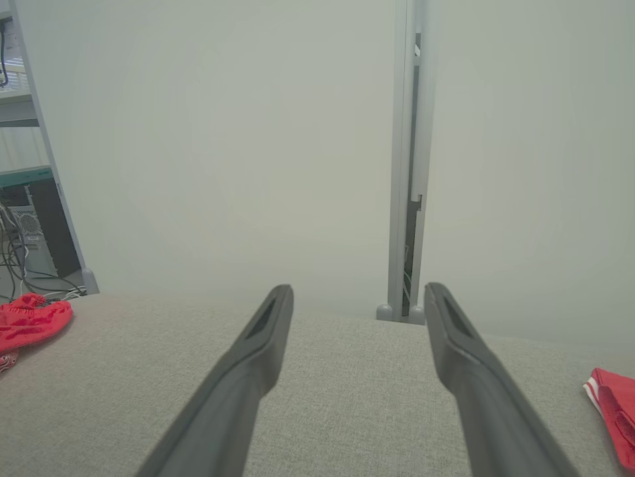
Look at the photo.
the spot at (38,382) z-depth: 35.5 cm
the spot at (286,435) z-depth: 26.1 cm
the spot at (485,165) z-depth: 60.5 cm
